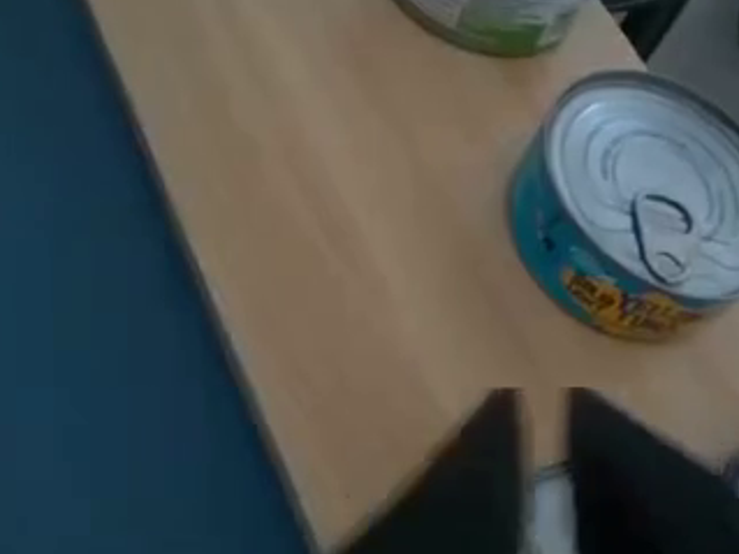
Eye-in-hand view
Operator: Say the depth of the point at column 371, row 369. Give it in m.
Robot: 0.209m
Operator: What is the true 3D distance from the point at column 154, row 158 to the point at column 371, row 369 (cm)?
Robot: 8.9cm
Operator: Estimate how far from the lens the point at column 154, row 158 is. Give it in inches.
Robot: 9.0in
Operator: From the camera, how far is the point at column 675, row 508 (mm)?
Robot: 65mm
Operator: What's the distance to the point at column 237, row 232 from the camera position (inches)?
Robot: 8.7in
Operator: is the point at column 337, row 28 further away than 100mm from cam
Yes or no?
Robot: yes
